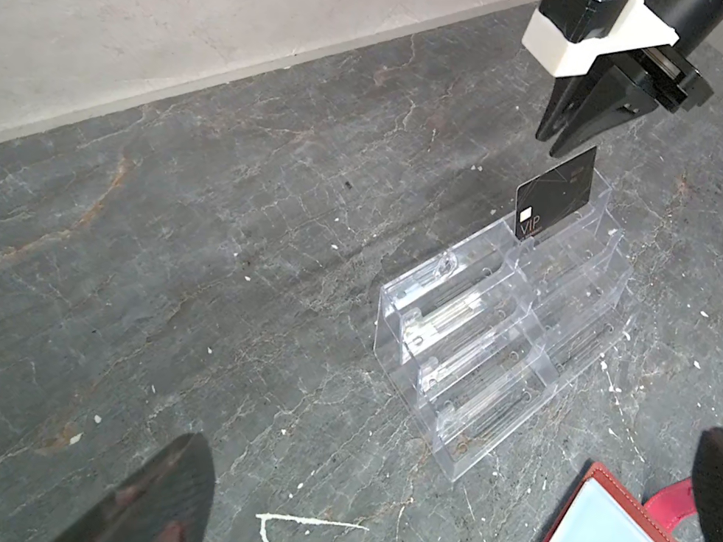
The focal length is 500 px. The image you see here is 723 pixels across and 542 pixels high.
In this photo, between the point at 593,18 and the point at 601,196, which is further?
the point at 601,196

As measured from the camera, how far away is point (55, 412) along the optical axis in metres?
0.383

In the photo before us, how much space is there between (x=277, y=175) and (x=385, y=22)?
0.267 metres

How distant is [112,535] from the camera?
82 millimetres

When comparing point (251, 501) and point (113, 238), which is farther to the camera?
point (113, 238)

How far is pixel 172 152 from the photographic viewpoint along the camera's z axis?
1.596 feet

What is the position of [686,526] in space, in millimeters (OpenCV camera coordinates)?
(229, 167, 341)

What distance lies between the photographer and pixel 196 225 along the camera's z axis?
0.451 metres

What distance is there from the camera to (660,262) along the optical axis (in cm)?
44.2

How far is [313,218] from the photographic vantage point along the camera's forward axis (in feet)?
1.495

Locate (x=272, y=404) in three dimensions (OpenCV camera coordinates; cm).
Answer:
(-5.7, 8.3, 38.3)

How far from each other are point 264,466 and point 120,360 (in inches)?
4.93

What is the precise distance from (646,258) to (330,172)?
1.041 ft

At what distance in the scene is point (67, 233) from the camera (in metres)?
0.444

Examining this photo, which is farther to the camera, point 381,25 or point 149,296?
point 381,25

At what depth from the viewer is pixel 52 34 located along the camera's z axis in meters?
0.463

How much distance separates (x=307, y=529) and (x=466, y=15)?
1.867 ft

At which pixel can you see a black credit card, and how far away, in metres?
(556, 194), 0.353 metres
